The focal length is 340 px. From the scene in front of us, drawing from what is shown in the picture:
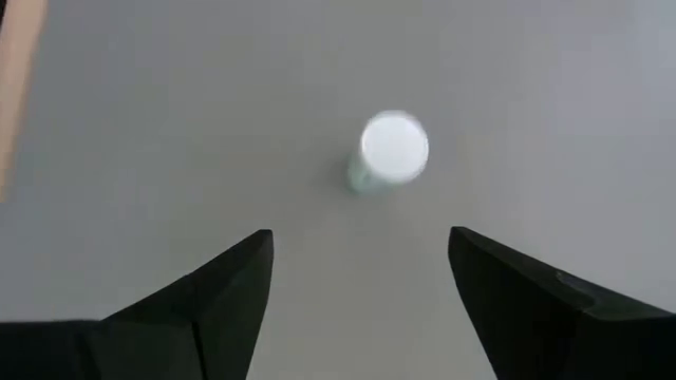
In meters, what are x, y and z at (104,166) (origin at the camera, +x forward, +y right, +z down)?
(0.165, -0.112, -0.010)

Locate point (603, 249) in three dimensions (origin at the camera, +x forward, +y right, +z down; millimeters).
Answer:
(190, 150, 35)

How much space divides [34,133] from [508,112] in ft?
0.804

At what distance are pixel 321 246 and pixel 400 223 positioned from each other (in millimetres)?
43

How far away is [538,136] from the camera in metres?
0.194

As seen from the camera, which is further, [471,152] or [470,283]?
[471,152]

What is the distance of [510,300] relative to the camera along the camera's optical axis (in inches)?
3.10

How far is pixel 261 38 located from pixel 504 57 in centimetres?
13.8

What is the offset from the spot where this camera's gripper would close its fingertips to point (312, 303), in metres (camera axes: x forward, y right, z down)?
(0.060, -0.022, 0.038)

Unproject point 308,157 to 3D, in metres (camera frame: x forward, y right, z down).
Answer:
(0.178, -0.013, -0.016)

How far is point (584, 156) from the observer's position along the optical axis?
0.641 feet

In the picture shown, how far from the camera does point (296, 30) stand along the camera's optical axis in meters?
0.186

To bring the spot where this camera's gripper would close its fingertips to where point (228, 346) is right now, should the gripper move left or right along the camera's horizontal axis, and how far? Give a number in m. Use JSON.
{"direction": "left", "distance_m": 0.033}

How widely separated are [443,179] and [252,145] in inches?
4.01

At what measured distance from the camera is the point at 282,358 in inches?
6.46

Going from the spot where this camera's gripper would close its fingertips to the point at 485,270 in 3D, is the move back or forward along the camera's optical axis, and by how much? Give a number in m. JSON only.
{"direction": "back", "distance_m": 0.020}

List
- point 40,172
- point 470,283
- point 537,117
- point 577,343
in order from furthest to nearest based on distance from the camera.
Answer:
1. point 537,117
2. point 40,172
3. point 470,283
4. point 577,343

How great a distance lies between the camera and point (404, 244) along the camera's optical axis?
178mm

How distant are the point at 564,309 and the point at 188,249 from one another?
0.153 metres

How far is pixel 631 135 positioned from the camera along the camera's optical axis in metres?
0.201

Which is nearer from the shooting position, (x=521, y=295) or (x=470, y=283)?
(x=521, y=295)

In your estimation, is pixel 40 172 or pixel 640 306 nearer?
pixel 640 306

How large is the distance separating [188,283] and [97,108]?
0.143 metres

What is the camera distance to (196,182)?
16.9 centimetres

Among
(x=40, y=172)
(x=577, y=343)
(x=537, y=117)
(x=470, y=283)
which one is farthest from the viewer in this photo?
(x=537, y=117)

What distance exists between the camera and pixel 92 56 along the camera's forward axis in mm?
171

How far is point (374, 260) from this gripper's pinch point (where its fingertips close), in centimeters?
6.9
